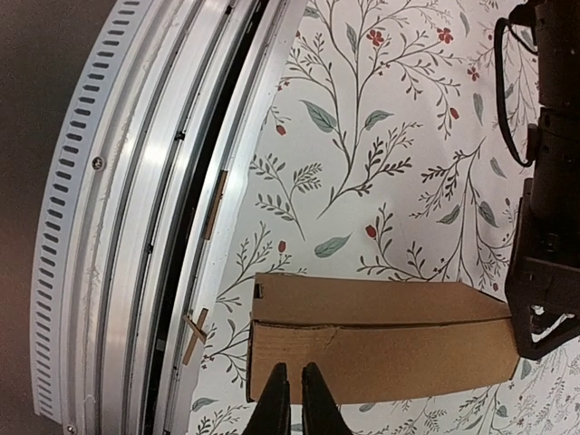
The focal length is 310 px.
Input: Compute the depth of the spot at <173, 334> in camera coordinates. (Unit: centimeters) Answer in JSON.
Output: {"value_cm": 24.4}
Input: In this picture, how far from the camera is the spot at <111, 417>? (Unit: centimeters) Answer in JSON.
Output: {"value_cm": 22.2}
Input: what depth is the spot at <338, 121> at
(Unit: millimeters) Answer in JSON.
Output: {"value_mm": 231}
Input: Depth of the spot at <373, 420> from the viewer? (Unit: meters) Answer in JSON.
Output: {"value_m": 0.244}
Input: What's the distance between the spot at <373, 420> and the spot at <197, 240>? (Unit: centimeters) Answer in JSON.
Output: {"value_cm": 23.5}
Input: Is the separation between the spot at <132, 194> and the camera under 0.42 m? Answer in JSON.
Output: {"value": true}
